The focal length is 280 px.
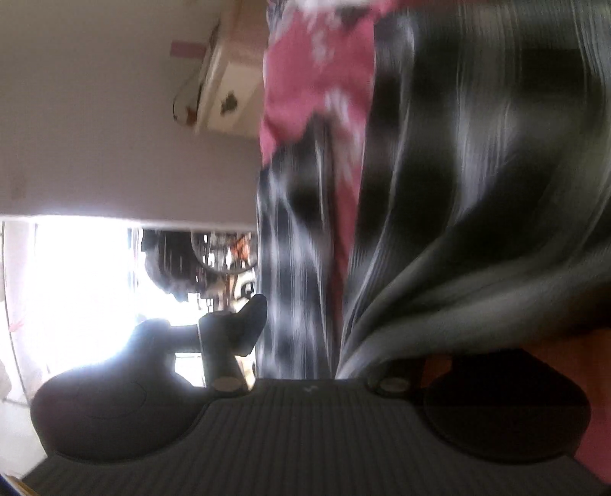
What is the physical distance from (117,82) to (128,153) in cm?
39.3

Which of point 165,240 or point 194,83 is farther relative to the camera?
point 165,240

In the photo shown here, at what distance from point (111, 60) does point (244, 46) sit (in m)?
0.954

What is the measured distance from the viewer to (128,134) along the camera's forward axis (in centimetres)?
106.8

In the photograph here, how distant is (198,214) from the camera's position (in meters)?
1.237

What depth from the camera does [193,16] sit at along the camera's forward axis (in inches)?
41.96

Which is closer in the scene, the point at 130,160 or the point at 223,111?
the point at 223,111

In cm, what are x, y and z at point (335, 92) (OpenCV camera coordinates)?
(2.1, -11.2, 19.6)

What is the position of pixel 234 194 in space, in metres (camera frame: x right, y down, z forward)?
(-0.343, -0.219, 1.306)

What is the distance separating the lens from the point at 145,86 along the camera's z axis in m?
1.065

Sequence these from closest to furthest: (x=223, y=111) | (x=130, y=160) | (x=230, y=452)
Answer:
1. (x=230, y=452)
2. (x=223, y=111)
3. (x=130, y=160)

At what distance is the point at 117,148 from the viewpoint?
3.467 ft

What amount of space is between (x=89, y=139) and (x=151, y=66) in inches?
18.41

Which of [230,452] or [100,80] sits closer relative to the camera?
[230,452]

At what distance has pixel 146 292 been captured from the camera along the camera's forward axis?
8.199 feet

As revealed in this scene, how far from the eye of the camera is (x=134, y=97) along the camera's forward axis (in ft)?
3.450

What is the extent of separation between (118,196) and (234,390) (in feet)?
4.417

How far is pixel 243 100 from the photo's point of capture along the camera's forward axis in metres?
0.774

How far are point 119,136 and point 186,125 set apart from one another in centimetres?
33.5

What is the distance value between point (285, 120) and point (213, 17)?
4.644ft

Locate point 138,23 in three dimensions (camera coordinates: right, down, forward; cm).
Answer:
(-89.0, -114.0, 97.0)

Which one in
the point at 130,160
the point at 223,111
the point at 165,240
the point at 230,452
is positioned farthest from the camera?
the point at 165,240

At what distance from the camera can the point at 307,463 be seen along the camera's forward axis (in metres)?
0.036
